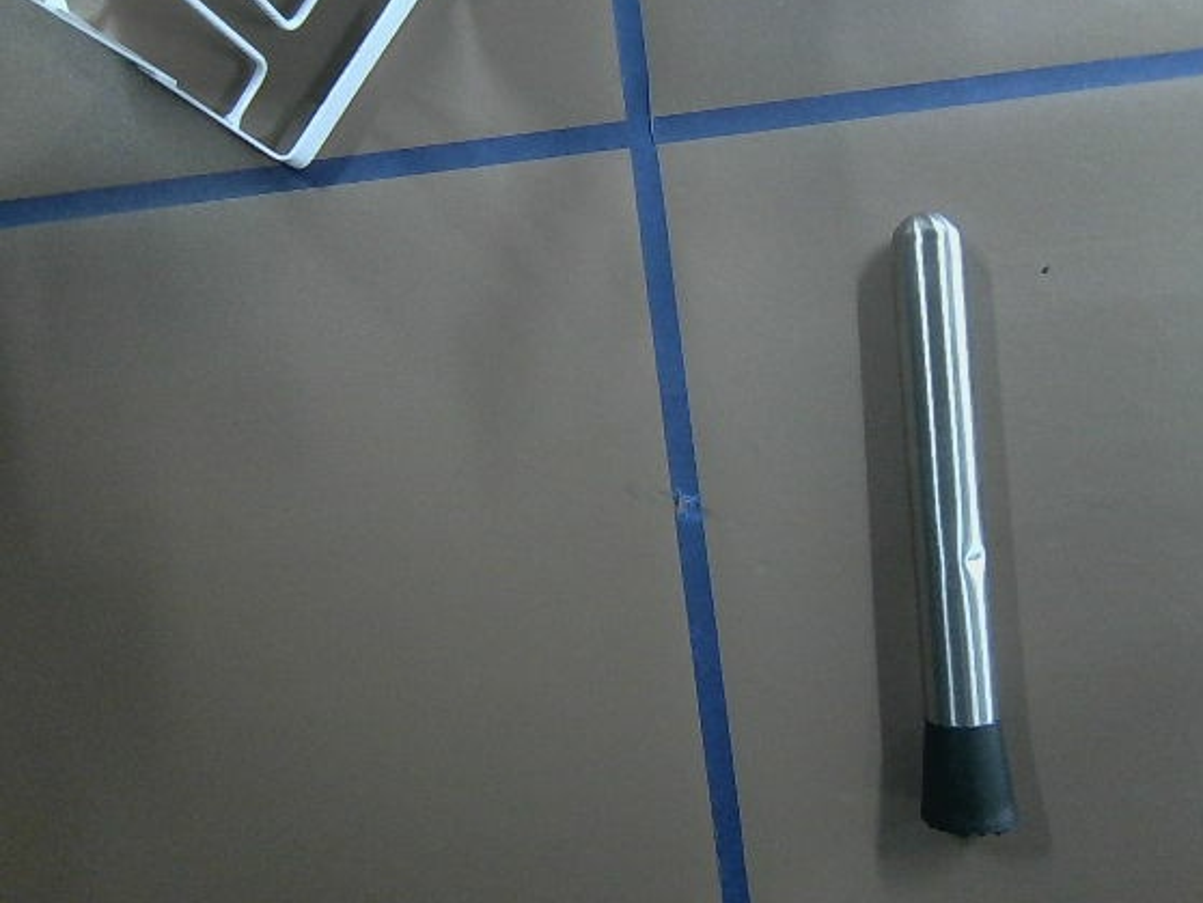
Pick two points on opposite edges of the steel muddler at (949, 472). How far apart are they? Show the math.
Physical size ~ 21.2 cm
Edge pixels: (936, 215), (969, 837)
Size in the image = sqrt((969 - 936)**2 + (837 - 215)**2) = 623 px
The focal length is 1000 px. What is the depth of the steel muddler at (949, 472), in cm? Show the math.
Distance from the camera = focal length * physical size / size in the image = 1000 * 21.2 / 623 = 34.0 cm
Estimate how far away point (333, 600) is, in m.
0.358
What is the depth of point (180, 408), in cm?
35.9
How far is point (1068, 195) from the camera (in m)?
0.357
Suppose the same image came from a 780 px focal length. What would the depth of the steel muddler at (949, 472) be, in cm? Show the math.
Distance from the camera = focal length * physical size / size in the image = 780 * 21.2 / 623 = 26.5 cm
